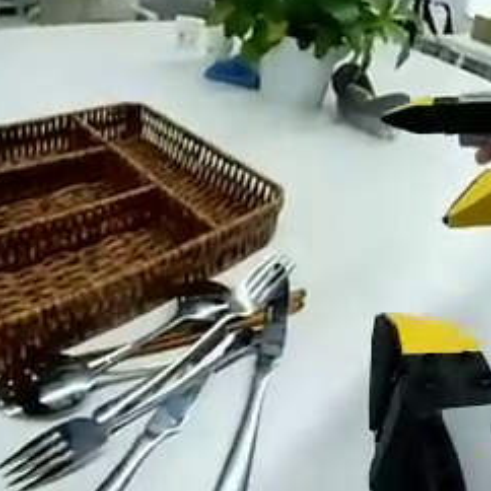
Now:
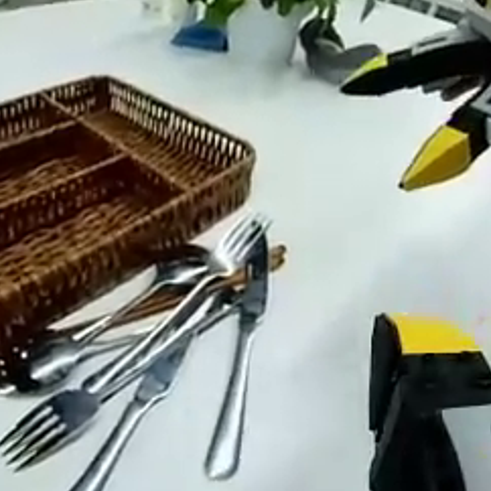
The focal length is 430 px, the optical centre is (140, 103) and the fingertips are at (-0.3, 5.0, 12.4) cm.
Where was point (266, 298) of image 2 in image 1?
[283, 340]
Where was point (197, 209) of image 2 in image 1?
[223, 247]
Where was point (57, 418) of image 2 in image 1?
[65, 445]
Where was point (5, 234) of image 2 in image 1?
[26, 253]
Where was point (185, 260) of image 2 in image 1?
[206, 297]
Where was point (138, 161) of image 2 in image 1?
[167, 193]
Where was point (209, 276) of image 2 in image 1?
[229, 315]
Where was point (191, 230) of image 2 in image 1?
[215, 267]
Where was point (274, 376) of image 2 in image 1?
[286, 419]
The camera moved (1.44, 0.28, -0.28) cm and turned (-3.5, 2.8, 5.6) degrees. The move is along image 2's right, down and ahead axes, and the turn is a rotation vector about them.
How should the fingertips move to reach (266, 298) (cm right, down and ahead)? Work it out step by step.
Same point in image 1: (283, 340)
Lens distortion: too large to triangulate
Depth ~ 28.9 cm
Right of the camera ~ 9.4 cm
Down from the camera ~ 14.6 cm
Offset = (right, down, depth) - fingertips = (9.4, 14.6, 28.9) - (-0.3, 5.0, 12.4) = (9.7, 9.6, 16.5) cm
Between the fingers? no
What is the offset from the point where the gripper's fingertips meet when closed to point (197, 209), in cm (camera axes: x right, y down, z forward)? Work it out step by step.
Same point in image 1: (223, 247)
Lens distortion: too large to triangulate
Depth ~ 34.8 cm
Right of the camera ~ 4.8 cm
Down from the camera ~ 8.9 cm
Offset = (right, down, depth) - fingertips = (4.8, 8.9, 34.8) - (-0.3, 5.0, 12.4) = (5.1, 3.9, 22.4) cm
Between the fingers? no
